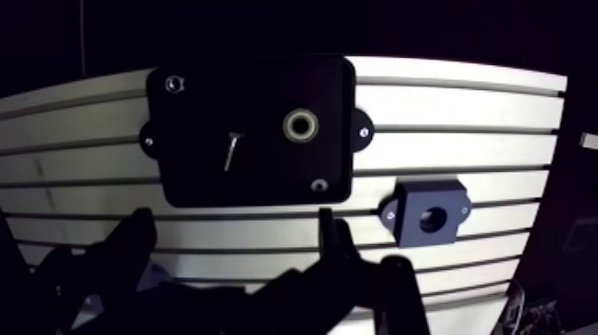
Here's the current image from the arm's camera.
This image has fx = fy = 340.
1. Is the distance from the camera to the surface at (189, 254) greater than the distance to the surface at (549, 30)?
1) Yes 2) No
2)
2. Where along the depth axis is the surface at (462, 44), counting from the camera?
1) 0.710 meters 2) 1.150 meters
2)
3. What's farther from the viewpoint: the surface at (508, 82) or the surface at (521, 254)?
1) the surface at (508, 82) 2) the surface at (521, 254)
2)
